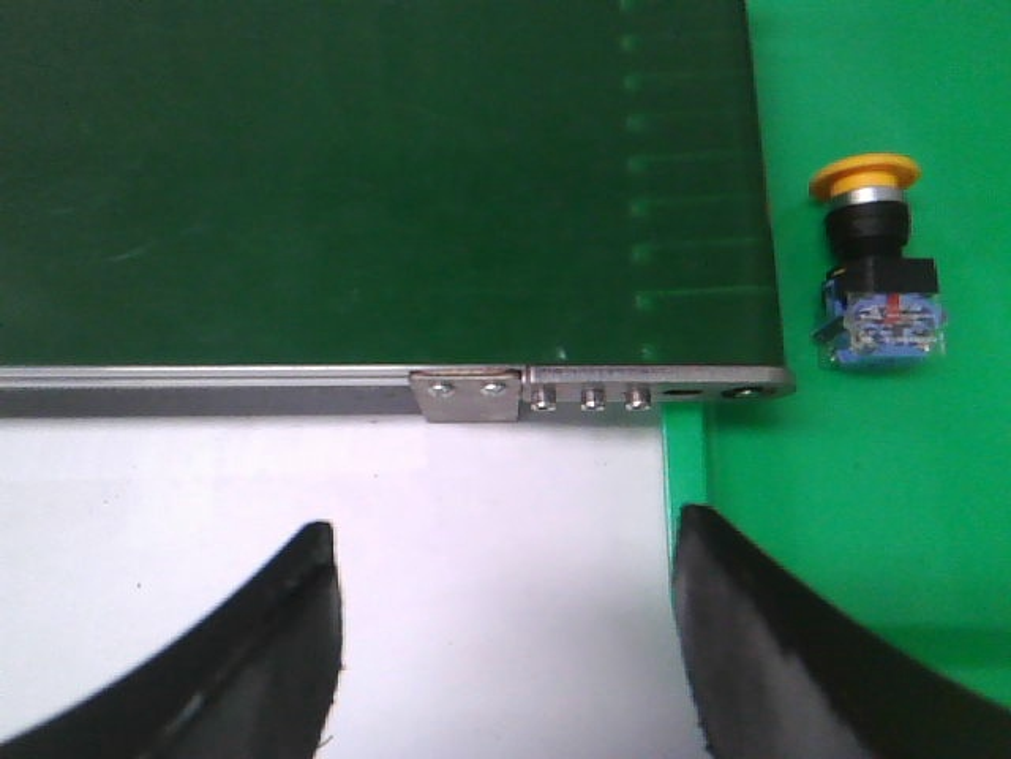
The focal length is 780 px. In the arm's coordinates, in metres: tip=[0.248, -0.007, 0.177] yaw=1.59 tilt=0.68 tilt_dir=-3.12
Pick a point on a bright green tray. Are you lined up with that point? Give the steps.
Bright green tray: at (869, 481)
Spot straight below the gripper: (519, 603)
Gap right in the picture ≈ 0.129 m
Gap up in the picture ≈ 0.042 m
Picture right, in the arm's axes = (cos(yaw), sin(yaw)) = (cos(1.59), sin(1.59)) = (-0.019, 1.000)
Picture up, in the arm's axes = (-sin(yaw), cos(yaw)) = (-1.000, -0.019)
Move = gap right · picture right + gap up · picture up = 0.129 · (-0.019, 1.000) + 0.042 · (-1.000, -0.019) = (-0.044, 0.128) m
New position = tip + move = (0.248, -0.007) + (-0.044, 0.128) = (0.204, 0.121) m
Length of the move = √((-0.044)² + 0.128²) = 0.135 m
Lined up (within 0.02 m)? 0.135 ≥ 0.02, so no
